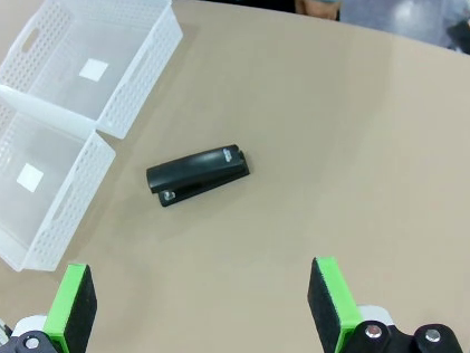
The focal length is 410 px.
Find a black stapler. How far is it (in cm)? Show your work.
Location: (189, 175)
Endpoints: (151, 189), (243, 154)
Size in pixels = √((243 − 151)² + (189 − 154)²) = 98 px
Actual size ≈ 11.3 cm
Depth = focal length × actual size / size in pixels = 410 × 11.3 / 98 = 47.3 cm
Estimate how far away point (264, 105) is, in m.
0.516
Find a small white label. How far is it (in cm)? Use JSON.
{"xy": [95, 68], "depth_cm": 65.8}
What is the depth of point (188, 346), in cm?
43.1
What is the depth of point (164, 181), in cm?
46.4
